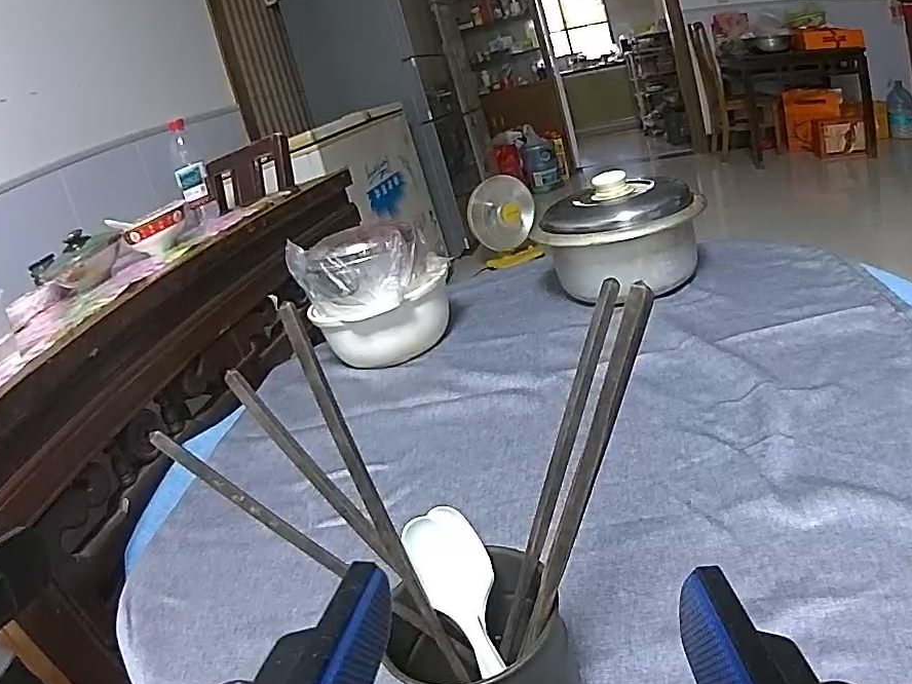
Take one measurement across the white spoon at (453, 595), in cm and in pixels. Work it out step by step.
Real size ≈ 3.1 cm
Edge pixels: (431, 606), (493, 577)
Size in the image = sqrt((493 - 431)^2 + (606 - 577)^2) = 68 px
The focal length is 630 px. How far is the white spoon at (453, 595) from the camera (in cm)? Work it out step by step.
Depth = focal length * real size / size in the image = 630 * 3.1 / 68 = 28.7 cm
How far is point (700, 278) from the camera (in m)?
0.752
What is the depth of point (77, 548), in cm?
50.2
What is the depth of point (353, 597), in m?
0.108
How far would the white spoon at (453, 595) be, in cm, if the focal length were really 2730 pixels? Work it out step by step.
Depth = focal length * real size / size in the image = 2730 * 3.1 / 68 = 124.5 cm
